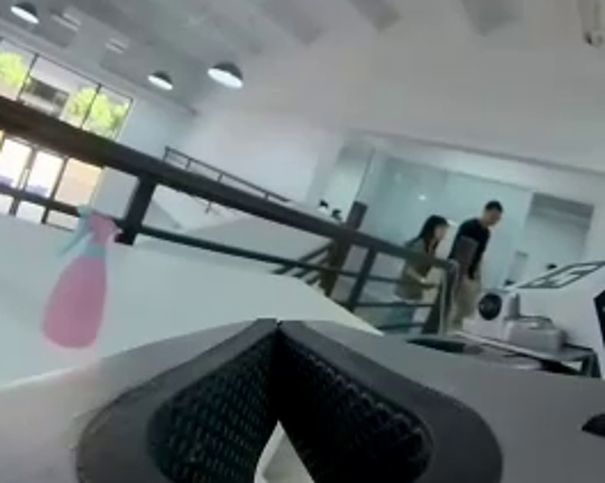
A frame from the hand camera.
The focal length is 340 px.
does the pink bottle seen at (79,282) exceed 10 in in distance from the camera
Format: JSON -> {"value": true}
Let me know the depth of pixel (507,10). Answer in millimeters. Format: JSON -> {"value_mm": 3046}
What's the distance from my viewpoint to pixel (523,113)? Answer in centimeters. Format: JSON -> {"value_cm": 336.1}
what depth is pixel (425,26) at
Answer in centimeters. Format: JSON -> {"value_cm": 407.1}
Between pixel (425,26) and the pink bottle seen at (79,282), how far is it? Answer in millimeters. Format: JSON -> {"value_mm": 5120}
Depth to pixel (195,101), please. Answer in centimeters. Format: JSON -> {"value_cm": 707.2}
